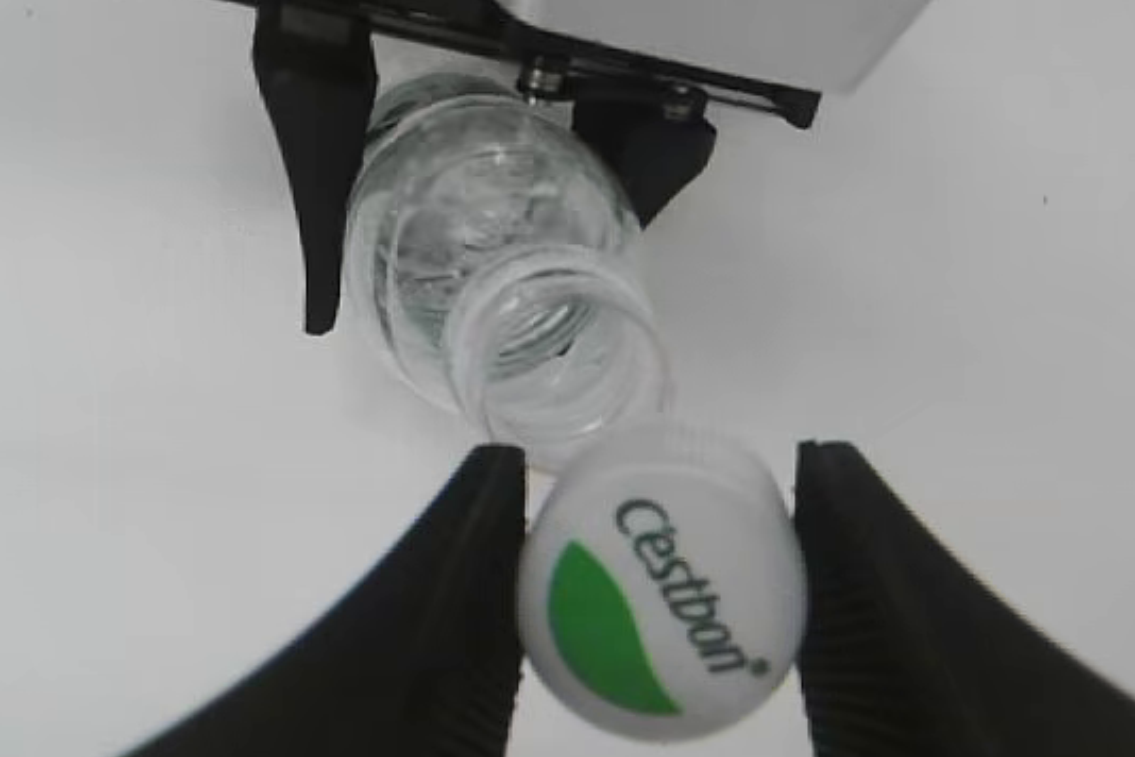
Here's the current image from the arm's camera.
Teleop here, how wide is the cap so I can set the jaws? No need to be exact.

Around 3 cm.

